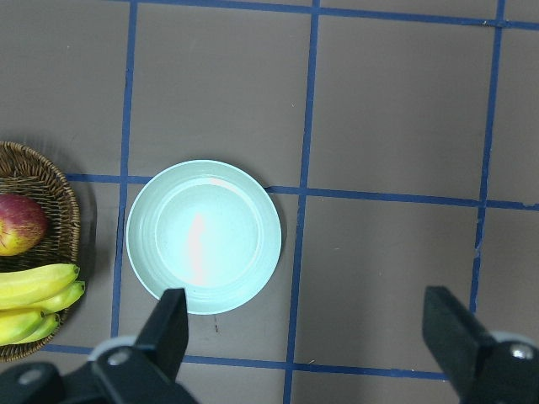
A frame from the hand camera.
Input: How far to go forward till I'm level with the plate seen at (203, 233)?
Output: The along-axis distance from the fingertips to the plate seen at (203, 233) works out to 35.2 centimeters.
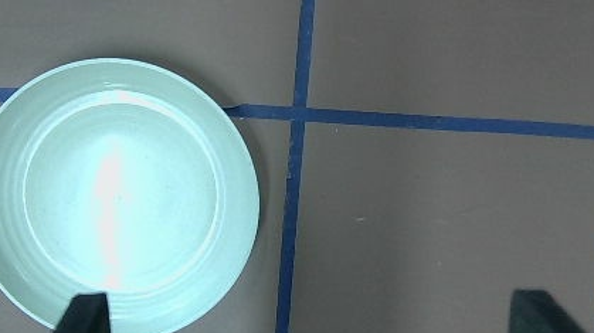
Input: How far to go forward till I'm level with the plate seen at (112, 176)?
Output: The along-axis distance from the fingertips to the plate seen at (112, 176) works out to 30.5 centimeters.
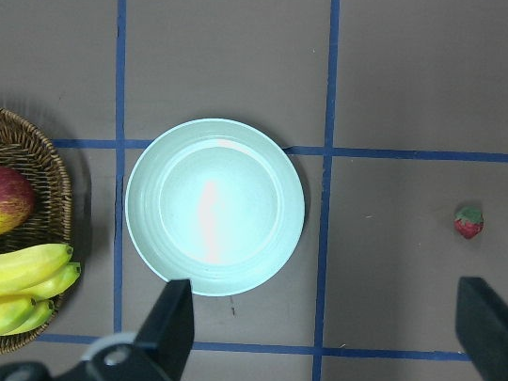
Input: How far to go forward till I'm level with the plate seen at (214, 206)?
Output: The along-axis distance from the fingertips to the plate seen at (214, 206) works out to 33.9 centimeters.
